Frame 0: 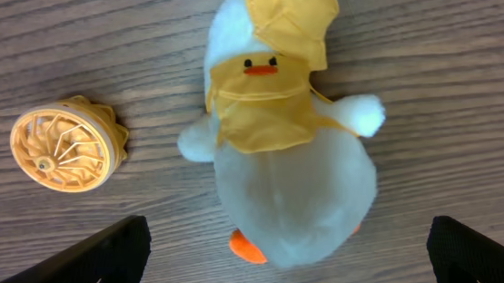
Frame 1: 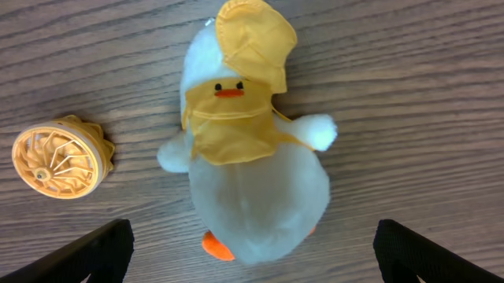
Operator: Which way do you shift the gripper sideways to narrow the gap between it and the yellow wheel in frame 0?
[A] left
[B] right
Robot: A
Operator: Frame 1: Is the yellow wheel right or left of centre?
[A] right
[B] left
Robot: B
